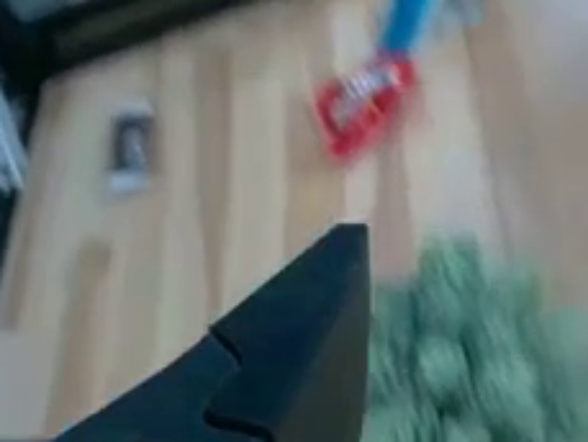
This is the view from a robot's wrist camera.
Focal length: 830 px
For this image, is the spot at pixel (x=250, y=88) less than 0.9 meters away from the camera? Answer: Yes
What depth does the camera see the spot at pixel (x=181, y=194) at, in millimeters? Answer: About 614 millimeters from the camera.
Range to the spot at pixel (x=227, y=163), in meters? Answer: It's about 0.609 meters away.
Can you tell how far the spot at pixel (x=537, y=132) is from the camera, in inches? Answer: That's 19.5 inches.
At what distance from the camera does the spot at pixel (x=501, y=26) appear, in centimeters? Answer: 54.8 centimeters.
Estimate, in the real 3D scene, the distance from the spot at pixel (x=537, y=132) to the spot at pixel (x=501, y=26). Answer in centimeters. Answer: Somewhere around 9.5 centimeters.
